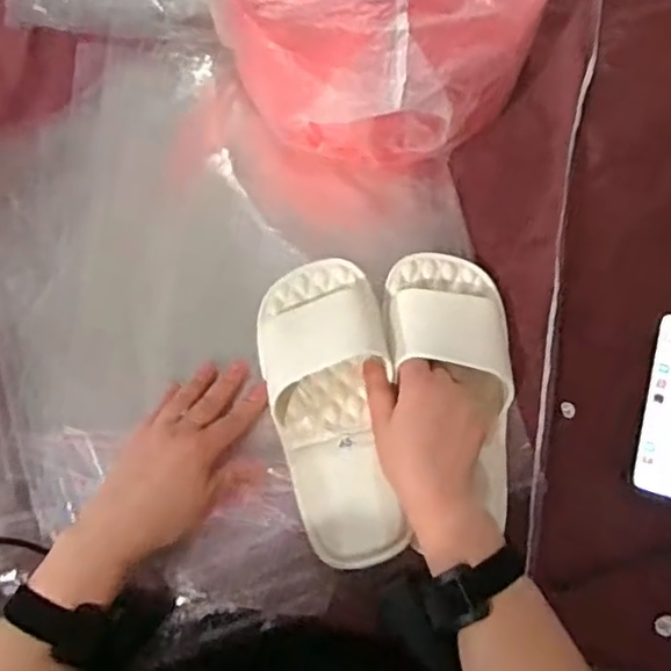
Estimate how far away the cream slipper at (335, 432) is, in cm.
53.8
